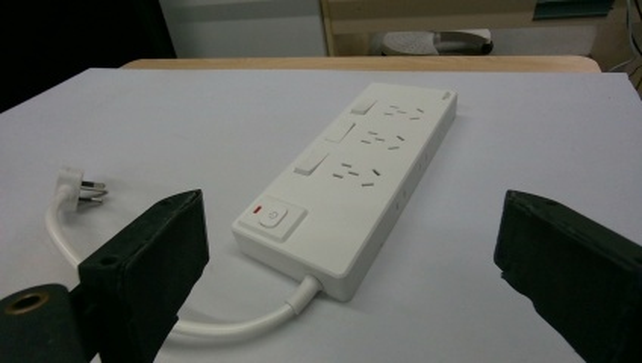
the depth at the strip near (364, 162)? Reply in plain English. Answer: The strip near (364, 162) sits 24.0 centimetres from the camera.
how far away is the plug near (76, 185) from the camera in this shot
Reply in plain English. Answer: Looking through the camera, the plug near (76, 185) is about 26.9 centimetres away.
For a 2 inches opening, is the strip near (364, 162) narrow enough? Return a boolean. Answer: false
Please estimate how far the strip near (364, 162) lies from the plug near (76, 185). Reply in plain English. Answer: distance from the strip near (364, 162) to the plug near (76, 185) is roughly 23.5 centimetres
